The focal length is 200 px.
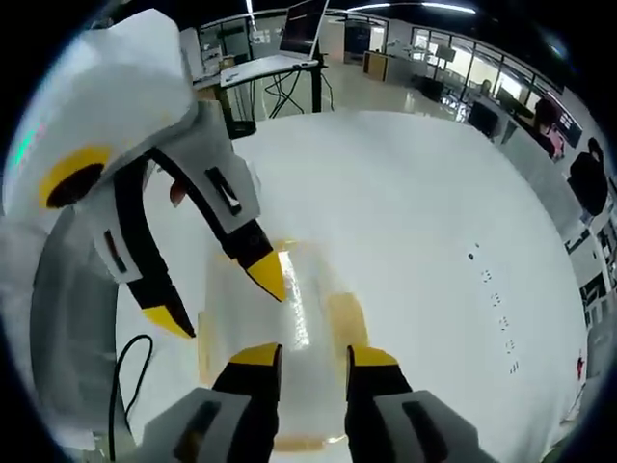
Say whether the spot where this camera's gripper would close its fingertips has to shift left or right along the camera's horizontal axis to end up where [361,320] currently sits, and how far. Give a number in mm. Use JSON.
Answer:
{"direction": "right", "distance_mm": 46}

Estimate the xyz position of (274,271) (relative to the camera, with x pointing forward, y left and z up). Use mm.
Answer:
(126, 23, -16)

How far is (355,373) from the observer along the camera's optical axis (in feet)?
0.27

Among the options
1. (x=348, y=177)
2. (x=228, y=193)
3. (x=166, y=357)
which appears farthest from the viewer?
(x=348, y=177)

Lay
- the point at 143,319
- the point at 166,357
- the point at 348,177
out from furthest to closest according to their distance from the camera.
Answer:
the point at 348,177, the point at 143,319, the point at 166,357

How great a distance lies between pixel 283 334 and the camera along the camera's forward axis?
20.8 centimetres

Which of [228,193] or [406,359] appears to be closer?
[228,193]

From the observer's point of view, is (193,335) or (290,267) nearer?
(193,335)

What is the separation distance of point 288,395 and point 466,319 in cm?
24.1

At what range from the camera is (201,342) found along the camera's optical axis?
19.9cm

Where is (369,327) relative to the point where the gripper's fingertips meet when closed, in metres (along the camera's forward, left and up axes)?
(0.080, -0.055, -0.035)

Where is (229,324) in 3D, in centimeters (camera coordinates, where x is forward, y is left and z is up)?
(21.3, 9.4, -9.1)

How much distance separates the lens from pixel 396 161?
14.11 inches

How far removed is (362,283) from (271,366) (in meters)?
0.18

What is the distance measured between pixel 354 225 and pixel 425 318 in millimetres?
159

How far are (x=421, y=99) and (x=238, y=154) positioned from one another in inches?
158.61

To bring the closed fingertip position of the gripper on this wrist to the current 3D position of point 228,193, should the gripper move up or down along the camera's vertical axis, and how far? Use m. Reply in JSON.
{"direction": "up", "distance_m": 0.083}

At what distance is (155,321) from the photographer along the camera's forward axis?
106 mm

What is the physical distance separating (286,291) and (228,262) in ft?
0.29

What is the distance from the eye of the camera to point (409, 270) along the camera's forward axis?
0.24 m

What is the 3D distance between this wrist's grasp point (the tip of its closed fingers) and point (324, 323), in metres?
0.09

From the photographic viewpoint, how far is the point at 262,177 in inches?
13.23

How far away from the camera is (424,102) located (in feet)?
8.22

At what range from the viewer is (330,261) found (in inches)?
9.89

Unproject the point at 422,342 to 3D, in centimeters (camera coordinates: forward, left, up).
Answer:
(19.3, -13.2, -11.3)

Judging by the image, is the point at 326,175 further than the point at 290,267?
Yes

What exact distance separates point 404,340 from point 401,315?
0.03 metres
